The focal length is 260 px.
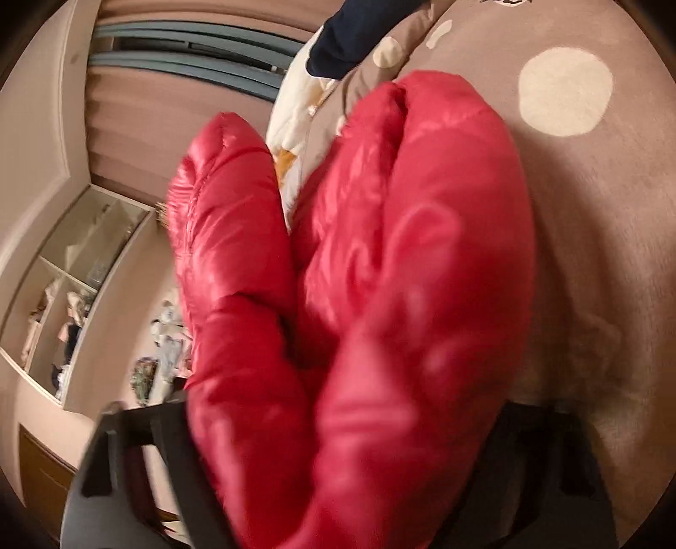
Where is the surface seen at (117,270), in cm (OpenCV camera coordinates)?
(-146.5, -4.3, 125.8)

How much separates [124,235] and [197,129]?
1.007 meters

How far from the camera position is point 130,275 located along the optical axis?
1.444 meters

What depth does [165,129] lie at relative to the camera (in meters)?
1.172

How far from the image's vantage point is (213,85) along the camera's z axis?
39.09 inches

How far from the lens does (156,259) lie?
1657 mm

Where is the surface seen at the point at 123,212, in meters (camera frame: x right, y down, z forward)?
(-1.724, -0.513, 1.502)

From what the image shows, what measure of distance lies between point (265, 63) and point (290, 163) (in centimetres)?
76.3

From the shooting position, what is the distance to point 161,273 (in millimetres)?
1619

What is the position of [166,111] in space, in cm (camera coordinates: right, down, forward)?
(-104.5, -100.6, 107.5)

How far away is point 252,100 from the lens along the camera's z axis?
1.087 m

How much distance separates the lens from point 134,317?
137.7cm

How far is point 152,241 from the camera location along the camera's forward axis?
167.3cm

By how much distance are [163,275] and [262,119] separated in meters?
1.306

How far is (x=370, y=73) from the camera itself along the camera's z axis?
1.260ft
